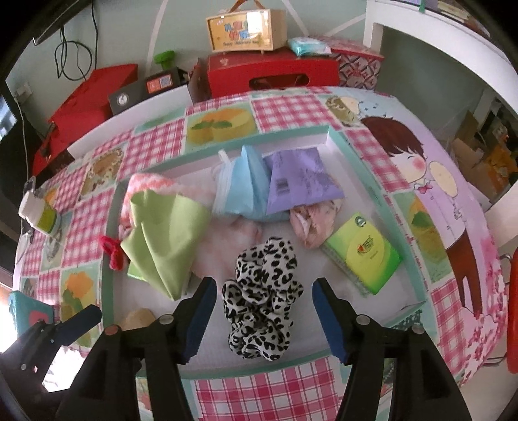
A grasp on the leopard-print scrunchie at pixel [262, 298] requires a jaw opening of about 0.052m.
Straight-line distance, the purple packet at pixel [301, 175] to the leopard-print scrunchie at pixel [262, 298]: 0.104m.
Seen from the camera, of the purple packet at pixel [301, 175] and the leopard-print scrunchie at pixel [262, 298] the further one is the purple packet.
